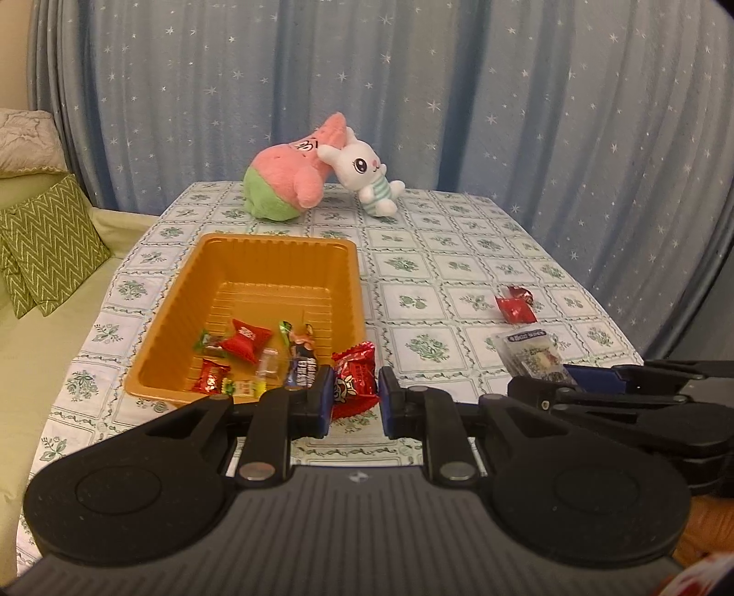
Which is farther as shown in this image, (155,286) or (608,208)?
(608,208)

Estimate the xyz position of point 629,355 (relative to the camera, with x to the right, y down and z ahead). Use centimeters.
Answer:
(42.8, 10.3, 40.7)

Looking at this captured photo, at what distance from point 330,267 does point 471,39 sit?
2.408ft

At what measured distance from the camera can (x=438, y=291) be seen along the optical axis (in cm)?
49.2

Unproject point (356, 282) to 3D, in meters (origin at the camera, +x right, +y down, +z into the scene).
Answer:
(-0.001, -0.009, 0.388)

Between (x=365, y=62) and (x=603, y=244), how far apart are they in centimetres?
87.5

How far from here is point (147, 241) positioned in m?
0.518

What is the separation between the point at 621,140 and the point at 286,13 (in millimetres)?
1006

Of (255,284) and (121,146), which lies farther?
(121,146)

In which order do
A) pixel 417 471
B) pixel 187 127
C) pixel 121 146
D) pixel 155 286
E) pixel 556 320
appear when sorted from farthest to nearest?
pixel 121 146
pixel 187 127
pixel 556 320
pixel 155 286
pixel 417 471

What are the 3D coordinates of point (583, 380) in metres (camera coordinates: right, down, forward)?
(0.143, 0.057, 0.177)

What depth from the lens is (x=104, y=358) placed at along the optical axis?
1.038 feet

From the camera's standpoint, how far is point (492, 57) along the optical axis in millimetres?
683

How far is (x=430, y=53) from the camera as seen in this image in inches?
25.63

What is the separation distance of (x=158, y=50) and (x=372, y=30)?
0.673 meters

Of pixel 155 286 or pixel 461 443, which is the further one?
pixel 155 286

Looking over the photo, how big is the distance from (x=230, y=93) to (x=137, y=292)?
695 mm

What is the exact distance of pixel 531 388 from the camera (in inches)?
6.81

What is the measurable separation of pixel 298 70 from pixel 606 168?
92.6 centimetres

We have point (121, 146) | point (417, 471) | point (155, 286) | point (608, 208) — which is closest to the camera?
point (417, 471)

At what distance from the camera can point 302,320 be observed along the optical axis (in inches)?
16.51

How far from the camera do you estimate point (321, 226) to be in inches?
24.40

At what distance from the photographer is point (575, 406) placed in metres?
0.127
